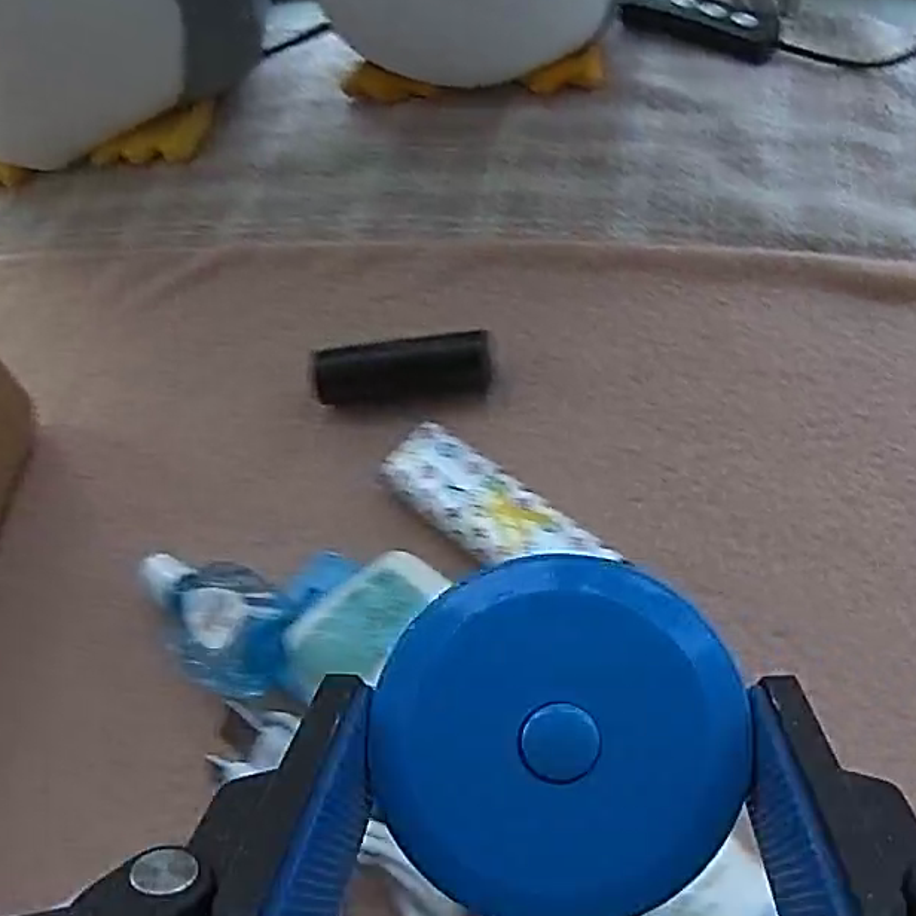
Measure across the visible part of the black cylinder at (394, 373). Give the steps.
Real size ≈ 5.4 cm
Edges: (311, 383), (494, 362)
Apparent size = √((494 - 311)² + (383 - 362)²) = 184 px
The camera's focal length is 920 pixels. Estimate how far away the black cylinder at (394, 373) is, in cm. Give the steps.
Depth = focal length × real size / apparent size = 920 × 5.4 / 184 = 27.0 cm
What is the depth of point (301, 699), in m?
0.215
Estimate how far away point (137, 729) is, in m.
0.221
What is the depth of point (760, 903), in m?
0.159
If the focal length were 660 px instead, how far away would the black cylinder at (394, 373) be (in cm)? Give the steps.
Depth = focal length × real size / apparent size = 660 × 5.4 / 184 = 19.4 cm
